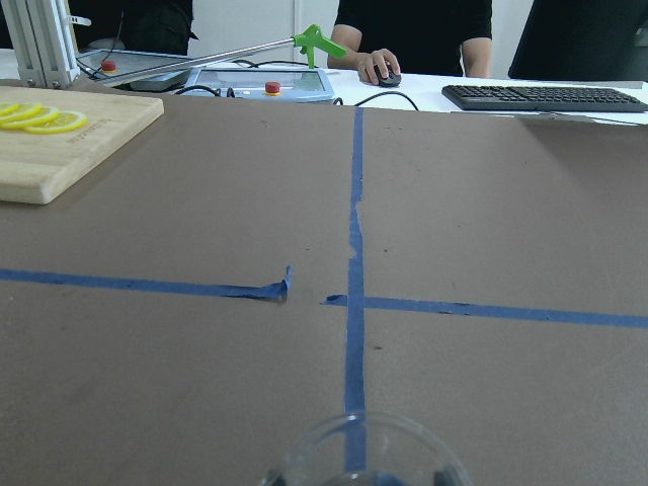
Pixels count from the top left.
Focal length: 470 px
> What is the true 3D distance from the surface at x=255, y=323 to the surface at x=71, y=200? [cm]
about 20.7 centimeters
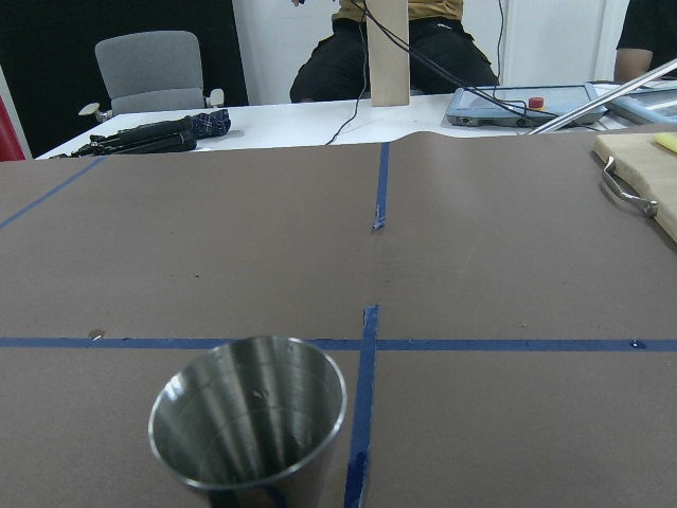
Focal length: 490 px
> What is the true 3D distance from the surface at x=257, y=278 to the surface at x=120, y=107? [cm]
about 211.3 centimeters
